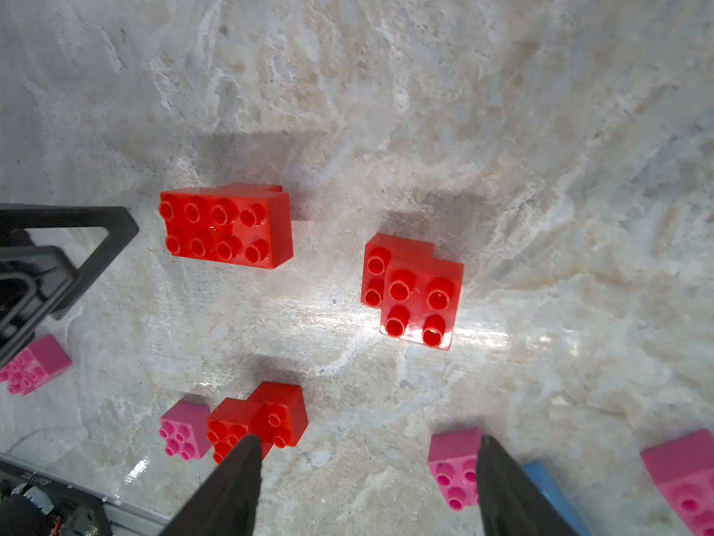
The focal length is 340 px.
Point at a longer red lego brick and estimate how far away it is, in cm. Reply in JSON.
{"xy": [229, 224], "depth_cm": 16.1}
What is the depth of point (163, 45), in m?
0.187
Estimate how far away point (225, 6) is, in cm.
17.1
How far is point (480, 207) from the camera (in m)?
0.164
